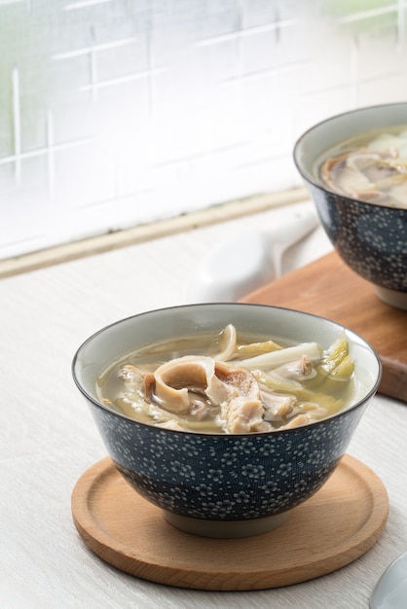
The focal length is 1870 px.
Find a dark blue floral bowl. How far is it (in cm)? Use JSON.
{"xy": [222, 460], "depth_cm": 69.3}
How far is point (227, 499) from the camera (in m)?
0.70
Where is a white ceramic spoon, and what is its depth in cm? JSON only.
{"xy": [247, 260], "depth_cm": 99.7}
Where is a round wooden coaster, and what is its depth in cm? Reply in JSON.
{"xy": [230, 559], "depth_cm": 72.3}
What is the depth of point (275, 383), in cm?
74.1
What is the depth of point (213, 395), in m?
0.73
